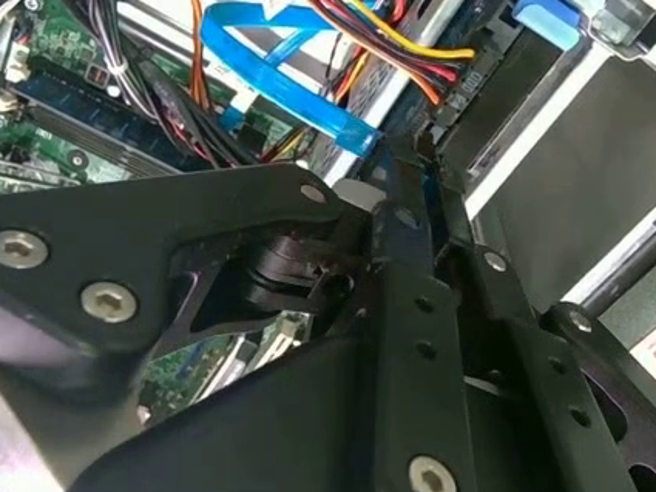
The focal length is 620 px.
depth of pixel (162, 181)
Approx. 9.4 cm.
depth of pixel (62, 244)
Approx. 7.5 cm.
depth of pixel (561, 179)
Approx. 25.0 cm.
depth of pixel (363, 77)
Approx. 22.8 cm.
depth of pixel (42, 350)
Approx. 6.7 cm.
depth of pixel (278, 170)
Approx. 11.2 cm.
